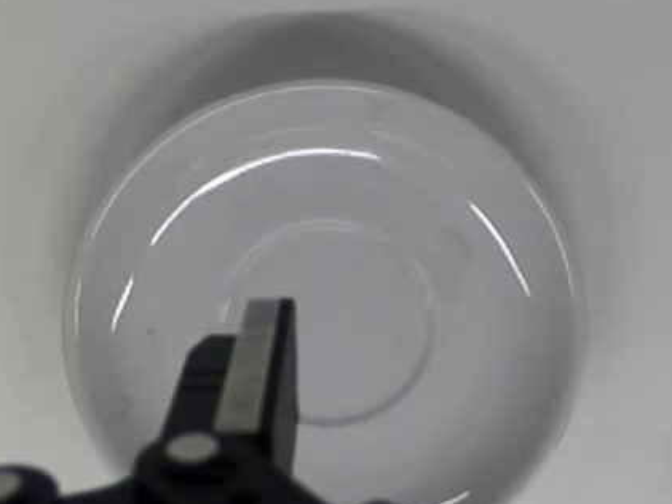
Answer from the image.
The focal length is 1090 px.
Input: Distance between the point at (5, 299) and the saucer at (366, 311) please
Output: Close to 10.5 cm.
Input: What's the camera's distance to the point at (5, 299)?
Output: It's roughly 32.1 cm from the lens.
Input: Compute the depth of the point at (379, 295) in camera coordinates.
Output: 31.8 cm.
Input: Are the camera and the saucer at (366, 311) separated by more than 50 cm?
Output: no
